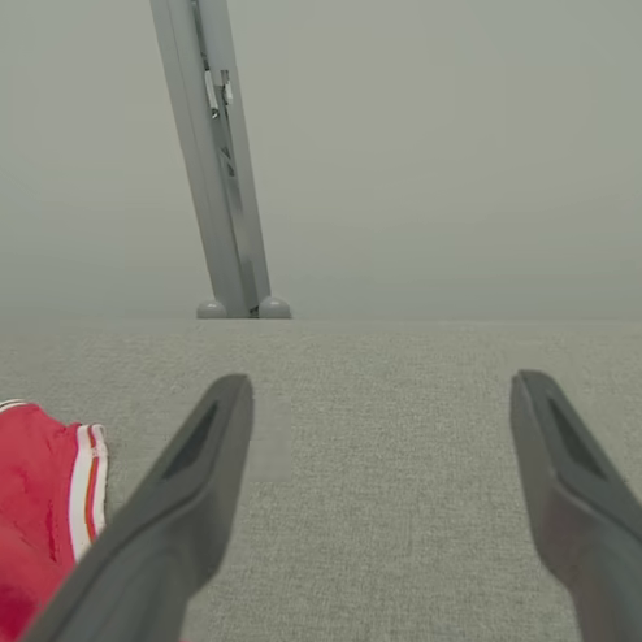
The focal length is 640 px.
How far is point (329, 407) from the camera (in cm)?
36.6
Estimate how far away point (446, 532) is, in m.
0.279
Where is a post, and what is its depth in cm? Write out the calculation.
Location: (192, 78)
Opposite edges: (165, 73), (235, 61)
Size in the image = √((235 - 165)² + (73 - 61)²) = 71 px
Actual size ≈ 7.4 cm
Depth = focal length · actual size / size in the image = 640 · 7.4 / 71 = 66.7 cm
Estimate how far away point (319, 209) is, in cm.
72.2
